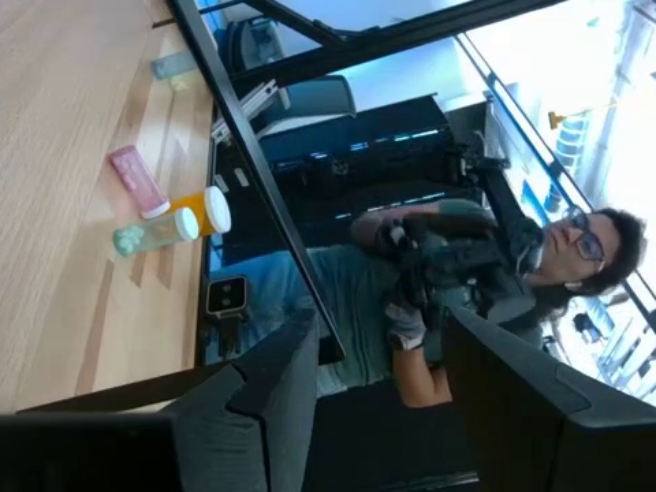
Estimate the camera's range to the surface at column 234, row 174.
0.882m

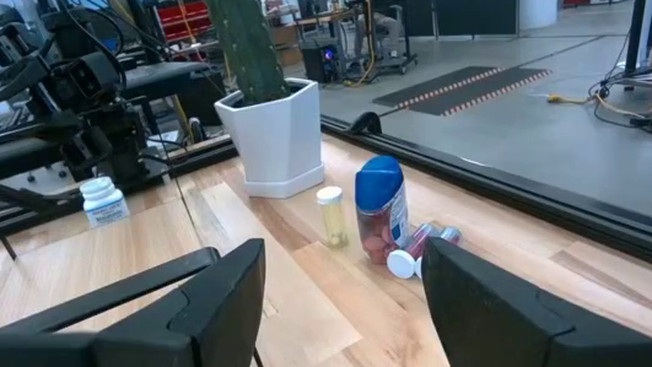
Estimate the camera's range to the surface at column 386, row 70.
4.671m

